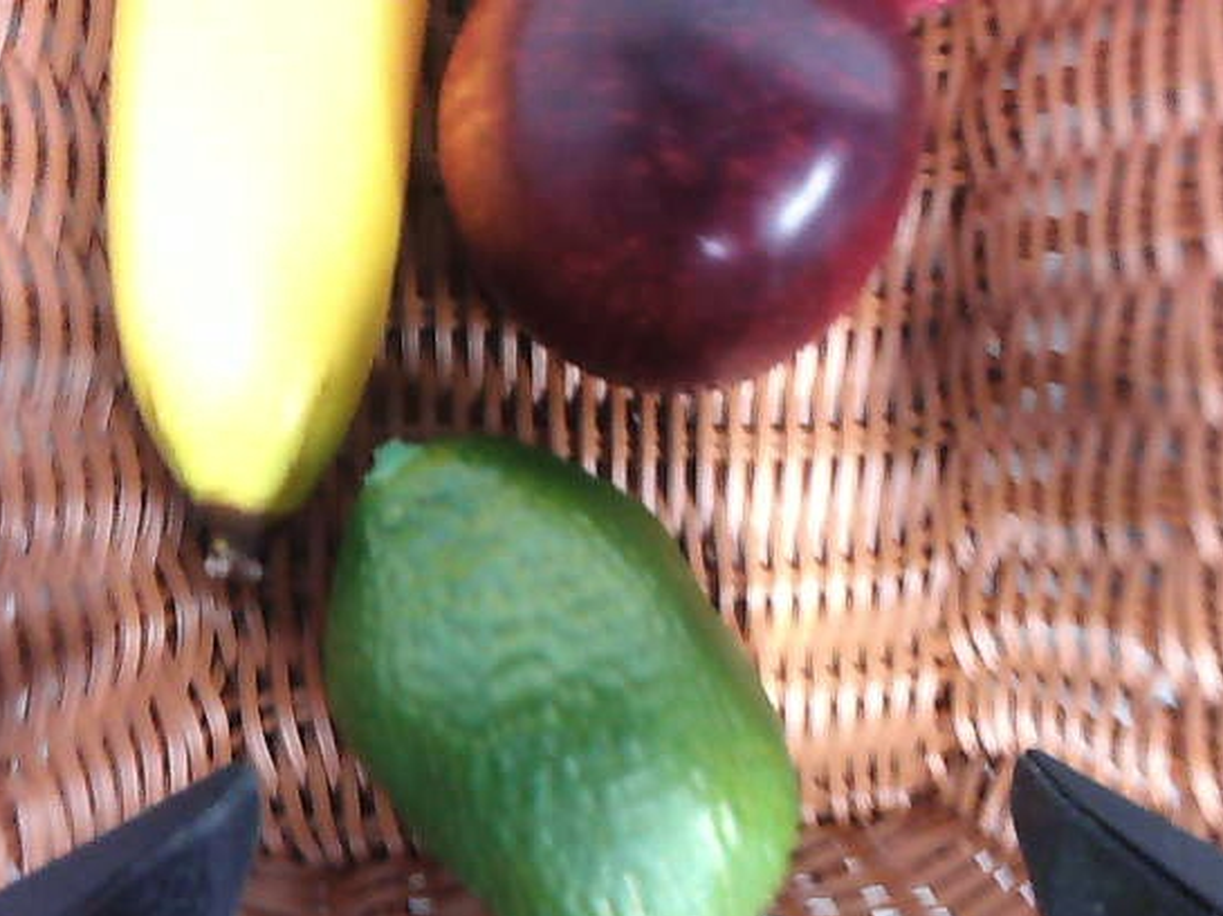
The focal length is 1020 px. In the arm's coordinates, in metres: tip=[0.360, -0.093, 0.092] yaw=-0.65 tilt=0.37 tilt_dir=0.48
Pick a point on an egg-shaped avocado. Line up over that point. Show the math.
Egg-shaped avocado: at (557, 708)
Going straight down, the gripper lands at: (642, 774)
Gap right in the picture ≈ -0.010 m
Gap up in the picture ≈ 0.009 m
Picture right, in the arm's axes = (cos(yaw), sin(yaw)) = (cos(-0.65), sin(-0.65)) = (0.796, -0.605)
Picture up, in the arm's axes = (-sin(yaw), cos(yaw)) = (0.605, 0.796)
Move = gap right * picture right + gap up * picture up = -0.010 * (0.796, -0.605) + 0.009 * (0.605, 0.796) = (-0.003, 0.013) m
Goal = tip + move = (0.360, -0.093) + (-0.003, 0.013) = (0.357, -0.080) m
Distance to move = sqrt((-0.003)^2 + 0.013^2) = 0.013 m
Already lined up (within 0.02 m)? 0.013 < 0.02, so yes
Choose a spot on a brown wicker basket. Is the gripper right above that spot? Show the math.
Brown wicker basket: at (1073, 450)
Going straight down, the gripper lands at: (642, 774)
Gap right in the picture ≈ 0.077 m
Gap up in the picture ≈ 0.043 m
Picture right, in the arm's axes = (cos(yaw), sin(yaw)) = (cos(-0.65), sin(-0.65)) = (0.796, -0.605)
Picture up, in the arm's axes = (-sin(yaw), cos(yaw)) = (0.605, 0.796)
Move = gap right * picture right + gap up * picture up = 0.077 * (0.796, -0.605) + 0.043 * (0.605, 0.796) = (0.087, -0.012) m
Goal = tip + move = (0.360, -0.093) + (0.087, -0.012) = (0.447, -0.105) m
Distance to move = sqrt(0.087^2 + (-0.012)^2) = 0.088 m
Lined up (within 0.02 m)? 0.088 >= 0.02, so no
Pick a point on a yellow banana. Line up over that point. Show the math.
Yellow banana: at (256, 225)
Going straight down, the gripper lands at: (642, 774)
Gap right in the picture ≈ -0.047 m
Gap up in the picture ≈ 0.071 m
Picture right, in the arm's axes = (cos(yaw), sin(yaw)) = (cos(-0.65), sin(-0.65)) = (0.796, -0.605)
Picture up, in the arm's axes = (-sin(yaw), cos(yaw)) = (0.605, 0.796)
Move = gap right * picture right + gap up * picture up = -0.047 * (0.796, -0.605) + 0.071 * (0.605, 0.796) = (0.006, 0.085) m
Goal = tip + move = (0.360, -0.093) + (0.006, 0.085) = (0.366, -0.008) m
Distance to move = sqrt(0.006^2 + 0.085^2) = 0.085 m
Already lined up (within 0.02 m)? 0.085 >= 0.02, so no
